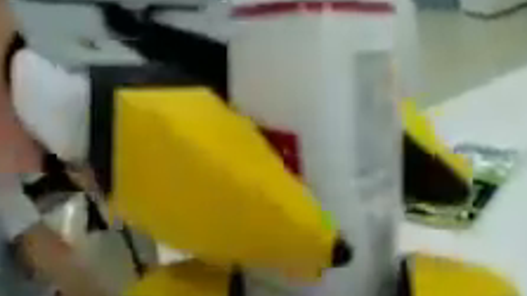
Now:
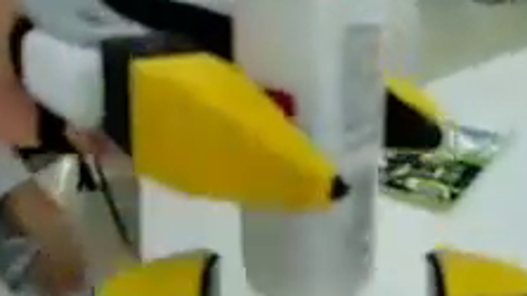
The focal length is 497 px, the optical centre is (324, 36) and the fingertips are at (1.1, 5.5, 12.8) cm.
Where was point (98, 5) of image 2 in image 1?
[101, 32]
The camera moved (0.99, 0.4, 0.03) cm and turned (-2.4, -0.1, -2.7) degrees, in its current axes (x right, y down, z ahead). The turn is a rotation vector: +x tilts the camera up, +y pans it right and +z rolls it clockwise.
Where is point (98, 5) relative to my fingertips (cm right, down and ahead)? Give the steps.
Match in image 1: (101, 32)
Lens distortion: too large to triangulate
Estimated depth ≈ 15.4 cm
Right of the camera ≈ -7.6 cm
Down from the camera ≈ -1.0 cm
Offset = (right, down, depth) - fingertips = (-7.6, -1.0, 15.4) - (1.1, 5.5, 12.8) = (-8.7, -6.5, 2.6) cm
Would closing now pinch that exact spot? no
